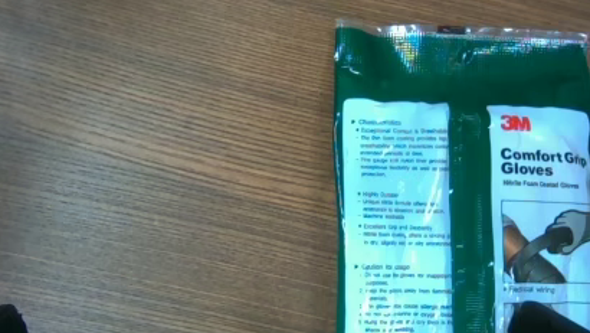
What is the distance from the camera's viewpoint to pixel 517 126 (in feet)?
0.774

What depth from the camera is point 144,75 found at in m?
0.235

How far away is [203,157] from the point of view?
0.764 ft

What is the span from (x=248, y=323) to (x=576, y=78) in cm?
21.3

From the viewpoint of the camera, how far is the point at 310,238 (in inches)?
9.17

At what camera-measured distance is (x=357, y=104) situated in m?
0.235

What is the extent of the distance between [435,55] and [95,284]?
20.6 centimetres

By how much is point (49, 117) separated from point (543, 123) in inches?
9.73

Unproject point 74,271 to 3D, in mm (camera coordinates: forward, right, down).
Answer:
(220, -107, 51)

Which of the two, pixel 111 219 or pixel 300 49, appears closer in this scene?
pixel 111 219

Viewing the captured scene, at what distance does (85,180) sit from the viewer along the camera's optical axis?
22.6 cm

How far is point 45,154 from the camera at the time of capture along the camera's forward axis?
0.225 m

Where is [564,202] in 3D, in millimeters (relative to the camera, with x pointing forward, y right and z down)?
(233, 131, 18)

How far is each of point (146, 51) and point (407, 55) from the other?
0.445ft

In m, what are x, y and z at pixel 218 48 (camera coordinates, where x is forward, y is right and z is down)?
(0.241, -0.040, -0.061)

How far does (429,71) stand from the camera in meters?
0.244

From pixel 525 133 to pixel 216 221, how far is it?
0.521 ft

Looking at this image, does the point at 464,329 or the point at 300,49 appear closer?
the point at 464,329

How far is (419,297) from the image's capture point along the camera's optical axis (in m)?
0.219

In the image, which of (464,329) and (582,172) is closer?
(464,329)
